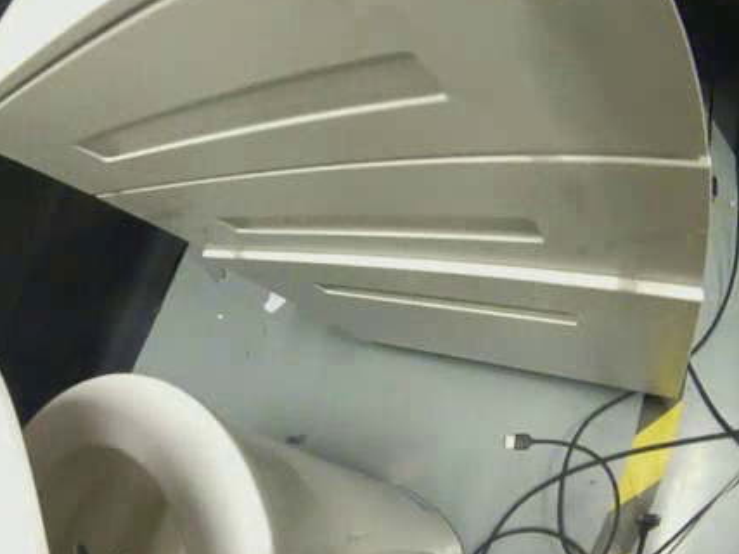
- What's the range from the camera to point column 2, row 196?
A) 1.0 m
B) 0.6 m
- A
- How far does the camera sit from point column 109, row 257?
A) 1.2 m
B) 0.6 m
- A
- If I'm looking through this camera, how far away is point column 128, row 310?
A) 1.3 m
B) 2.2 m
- A
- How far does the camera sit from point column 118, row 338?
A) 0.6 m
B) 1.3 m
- B
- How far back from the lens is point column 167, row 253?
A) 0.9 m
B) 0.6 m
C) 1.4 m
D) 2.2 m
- C
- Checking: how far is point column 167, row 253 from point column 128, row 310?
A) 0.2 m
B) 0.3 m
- A
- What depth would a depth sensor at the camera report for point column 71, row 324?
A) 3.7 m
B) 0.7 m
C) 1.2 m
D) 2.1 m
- C
